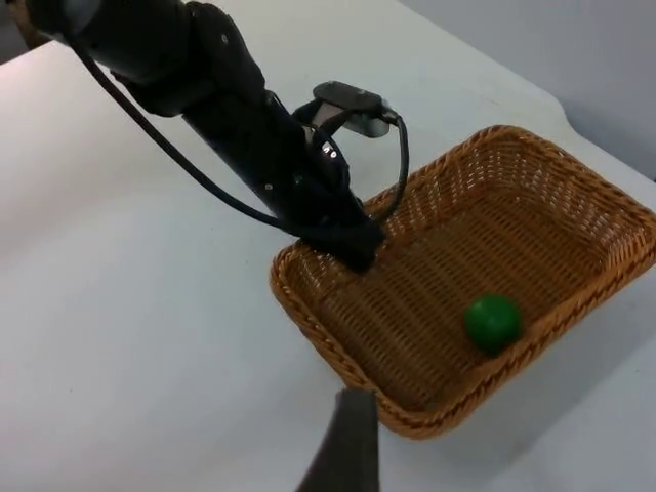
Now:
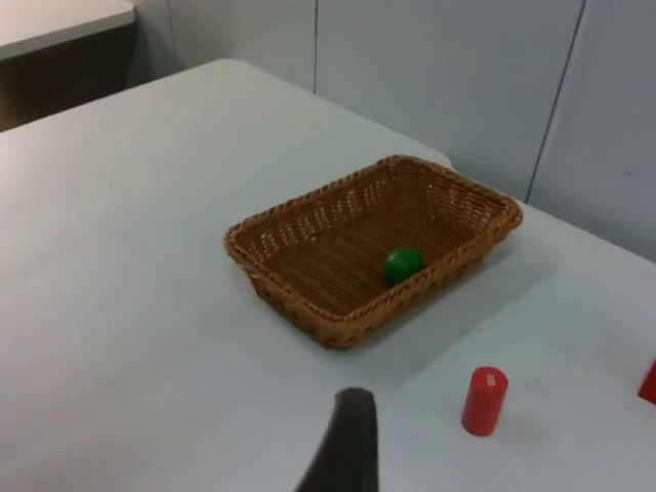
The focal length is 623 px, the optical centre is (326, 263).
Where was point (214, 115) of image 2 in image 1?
[262, 34]
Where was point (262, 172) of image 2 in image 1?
hidden
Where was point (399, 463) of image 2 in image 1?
out of view
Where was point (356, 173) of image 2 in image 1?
[442, 159]
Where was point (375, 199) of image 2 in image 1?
[464, 186]
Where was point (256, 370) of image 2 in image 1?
[311, 452]
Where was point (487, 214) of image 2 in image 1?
[615, 226]
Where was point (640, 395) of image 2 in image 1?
out of view
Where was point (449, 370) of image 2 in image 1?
[551, 463]
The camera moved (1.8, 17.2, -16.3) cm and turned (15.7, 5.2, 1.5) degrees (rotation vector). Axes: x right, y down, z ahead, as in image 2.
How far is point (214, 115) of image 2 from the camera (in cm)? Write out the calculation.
Match in image 1: (262, 34)
Lens distortion: small
Without the rotation = (262, 34) rotated by (-15.7, -5.2, -1.5) degrees = (206, 215)
Disparity in y = 215 - 115 = 100 px
Pixels from centre = 215 - 263 = -48 px
Depth = (focal length * move down - pixels from centre * move ahead) / disparity = (623 * 17.2 - (-48) * (-16.3)) / 100 = (10715.6 - 782.4) / 100 = 9933.2 / 100 = 99.3 cm
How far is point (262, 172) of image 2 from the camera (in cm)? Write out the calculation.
Match in image 1: hidden, so can't triangulate
Estimated depth: about 86.0 cm
